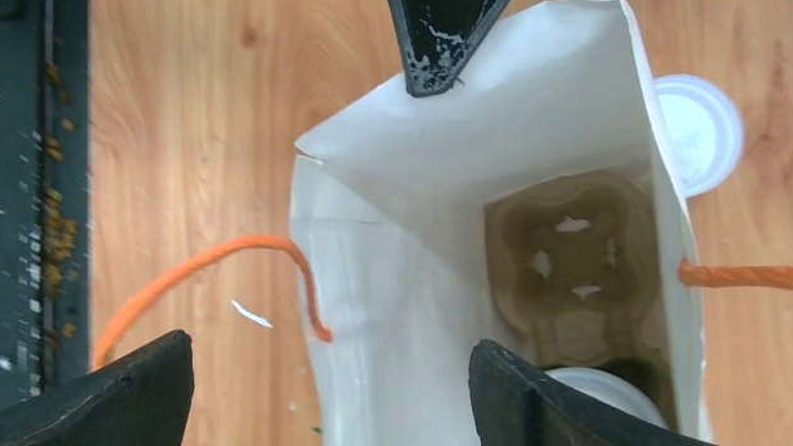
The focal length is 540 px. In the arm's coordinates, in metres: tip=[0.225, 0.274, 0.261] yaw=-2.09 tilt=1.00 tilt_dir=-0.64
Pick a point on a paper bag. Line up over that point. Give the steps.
Paper bag: at (548, 115)
Going straight down, the gripper lands at: (312, 345)
Offset right in the image: about 0.087 m
Offset up in the image: about 0.085 m
Image right, in the arm's axes = (cos(yaw), sin(yaw)) = (cos(-2.09), sin(-2.09)) = (-0.496, -0.868)
Image up, in the arm's axes = (-sin(yaw), cos(yaw)) = (0.868, -0.496)
Move = offset right * image right + offset up * image up = 0.087 * (-0.496, -0.868) + 0.085 * (0.868, -0.496) = (0.031, -0.118) m
Target = tip + move = (0.225, 0.274) + (0.031, -0.118) = (0.256, 0.156) m
Length of the move = sqrt(0.031^2 + (-0.118)^2) = 0.122 m
Lined up before moving (within 0.02 m)? 0.122 >= 0.02, so no
